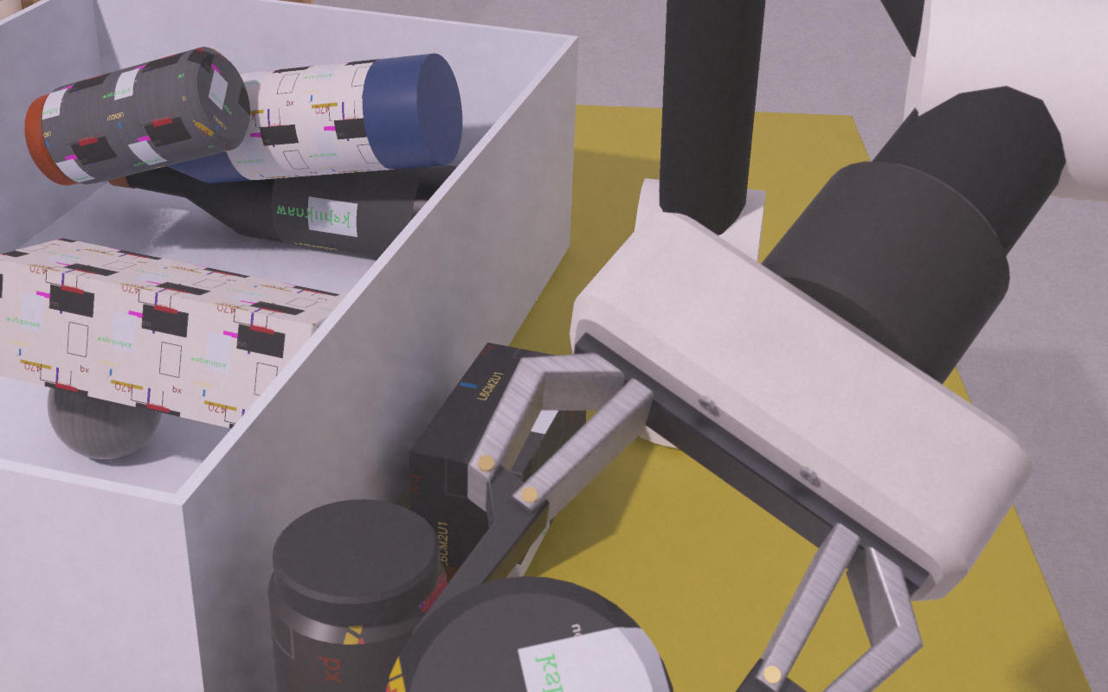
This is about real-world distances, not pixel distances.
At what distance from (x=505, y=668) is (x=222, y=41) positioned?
2.911 ft

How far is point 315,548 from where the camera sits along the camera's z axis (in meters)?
0.591

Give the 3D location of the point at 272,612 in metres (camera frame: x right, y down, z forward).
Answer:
(-0.114, 0.108, 0.591)

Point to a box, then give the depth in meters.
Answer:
(150, 329), 0.758 meters

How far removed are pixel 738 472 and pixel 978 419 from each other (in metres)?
0.068

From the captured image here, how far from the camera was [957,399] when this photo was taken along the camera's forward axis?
0.409 metres

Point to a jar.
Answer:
[350, 594]

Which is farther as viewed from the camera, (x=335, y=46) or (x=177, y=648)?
(x=335, y=46)

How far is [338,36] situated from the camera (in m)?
1.105

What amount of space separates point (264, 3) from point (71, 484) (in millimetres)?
626

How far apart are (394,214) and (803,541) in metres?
0.402

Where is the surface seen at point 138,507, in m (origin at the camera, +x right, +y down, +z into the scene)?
(-0.161, 0.063, 0.565)

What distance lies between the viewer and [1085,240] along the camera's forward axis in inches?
106.16

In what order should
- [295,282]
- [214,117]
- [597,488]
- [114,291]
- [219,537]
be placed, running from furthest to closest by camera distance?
[295,282] > [214,117] > [597,488] > [114,291] > [219,537]

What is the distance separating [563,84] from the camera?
1.040 metres

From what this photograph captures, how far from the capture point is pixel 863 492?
39.5 centimetres

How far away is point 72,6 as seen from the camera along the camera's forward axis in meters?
1.122

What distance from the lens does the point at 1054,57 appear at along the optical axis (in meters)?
0.452

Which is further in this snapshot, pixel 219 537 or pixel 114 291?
pixel 114 291
